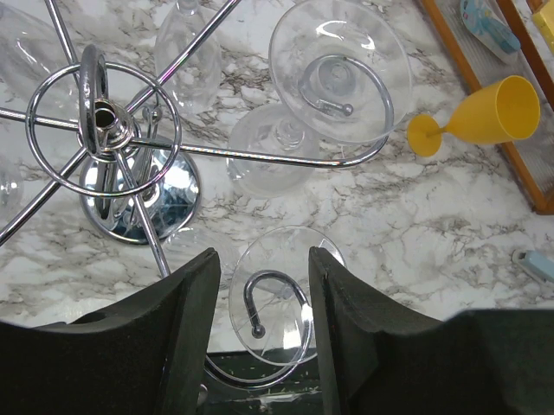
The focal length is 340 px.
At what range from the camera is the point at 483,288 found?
0.623 m

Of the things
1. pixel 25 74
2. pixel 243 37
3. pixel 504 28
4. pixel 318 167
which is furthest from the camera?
pixel 504 28

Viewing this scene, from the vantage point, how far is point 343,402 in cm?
7.5

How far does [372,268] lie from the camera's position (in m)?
0.546

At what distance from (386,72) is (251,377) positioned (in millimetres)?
448

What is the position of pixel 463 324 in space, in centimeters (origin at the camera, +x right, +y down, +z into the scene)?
(1.8, 1.1, 3.3)

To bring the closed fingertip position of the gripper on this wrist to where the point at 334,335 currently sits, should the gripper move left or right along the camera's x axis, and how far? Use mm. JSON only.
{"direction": "right", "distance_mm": 20}

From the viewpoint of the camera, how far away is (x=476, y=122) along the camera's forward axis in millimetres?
454

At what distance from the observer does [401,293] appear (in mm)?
563

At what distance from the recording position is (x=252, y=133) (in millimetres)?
481

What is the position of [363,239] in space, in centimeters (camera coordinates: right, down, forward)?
(13.2, 4.3, 54.1)

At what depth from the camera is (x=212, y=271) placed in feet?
0.426

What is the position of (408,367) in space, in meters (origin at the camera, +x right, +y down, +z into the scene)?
(0.017, 0.020, 0.044)

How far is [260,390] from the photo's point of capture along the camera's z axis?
0.480 meters

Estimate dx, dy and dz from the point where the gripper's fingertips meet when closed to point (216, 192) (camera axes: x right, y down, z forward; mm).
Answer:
(-80, -46, 318)

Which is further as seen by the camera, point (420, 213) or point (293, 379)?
point (420, 213)

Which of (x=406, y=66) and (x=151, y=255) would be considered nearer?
(x=406, y=66)

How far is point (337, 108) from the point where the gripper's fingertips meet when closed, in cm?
7.2

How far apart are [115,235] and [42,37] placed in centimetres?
25.4

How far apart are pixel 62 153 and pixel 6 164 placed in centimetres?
5.9

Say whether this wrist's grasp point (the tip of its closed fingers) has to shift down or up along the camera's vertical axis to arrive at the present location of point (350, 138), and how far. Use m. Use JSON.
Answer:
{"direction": "up", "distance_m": 0.050}

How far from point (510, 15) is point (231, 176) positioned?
624mm

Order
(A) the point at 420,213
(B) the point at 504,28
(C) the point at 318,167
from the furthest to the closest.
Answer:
(B) the point at 504,28
(A) the point at 420,213
(C) the point at 318,167

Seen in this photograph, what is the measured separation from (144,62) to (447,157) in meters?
0.514

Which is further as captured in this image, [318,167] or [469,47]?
[469,47]

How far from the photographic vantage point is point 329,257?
0.127 meters
